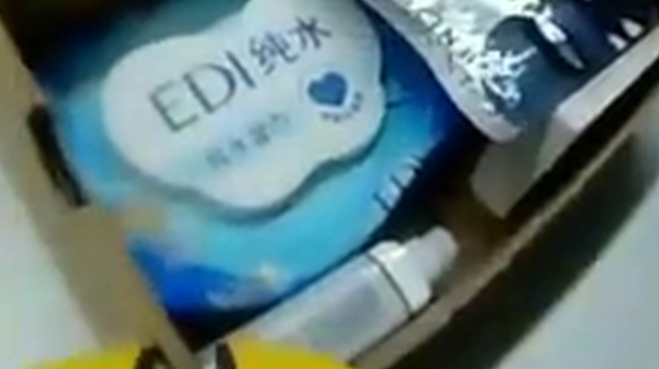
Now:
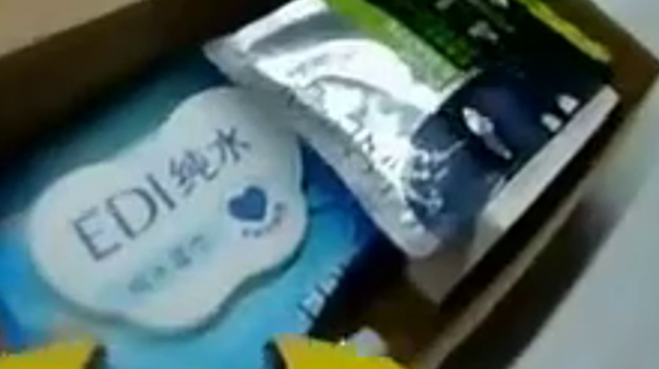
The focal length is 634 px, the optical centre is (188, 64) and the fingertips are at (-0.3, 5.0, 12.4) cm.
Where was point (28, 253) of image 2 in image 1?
[104, 119]
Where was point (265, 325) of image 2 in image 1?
[339, 211]
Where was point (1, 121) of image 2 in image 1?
out of view
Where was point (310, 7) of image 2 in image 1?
out of view
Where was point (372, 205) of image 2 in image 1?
[454, 91]
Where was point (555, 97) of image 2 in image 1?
[620, 21]
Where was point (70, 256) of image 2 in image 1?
[146, 126]
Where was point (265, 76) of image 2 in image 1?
out of view
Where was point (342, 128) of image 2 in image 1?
[422, 20]
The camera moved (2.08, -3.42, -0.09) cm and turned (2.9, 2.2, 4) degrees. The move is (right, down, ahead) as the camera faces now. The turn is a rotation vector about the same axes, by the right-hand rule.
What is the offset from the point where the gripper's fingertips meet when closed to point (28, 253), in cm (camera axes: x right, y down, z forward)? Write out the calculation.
In image 1: (104, 119)
Lens distortion: too large to triangulate
Estimated depth: about 21.3 cm
Right of the camera: about -5.7 cm
Down from the camera: about 6.7 cm
Offset = (right, down, depth) - fingertips = (-5.7, 6.7, 21.3) - (-0.3, 5.0, 12.4) = (-5.4, 1.7, 8.9) cm
If I closed now, would that point be between the fingertips? no
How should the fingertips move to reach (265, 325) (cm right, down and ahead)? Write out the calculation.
In image 1: (339, 211)
Lens distortion: too large to triangulate
Estimated depth: about 21.0 cm
Right of the camera: about 2.7 cm
Down from the camera: about 9.2 cm
Offset = (right, down, depth) - fingertips = (2.7, 9.2, 21.0) - (-0.3, 5.0, 12.4) = (3.0, 4.2, 8.6) cm
If I closed now, would that point be between the fingertips? no
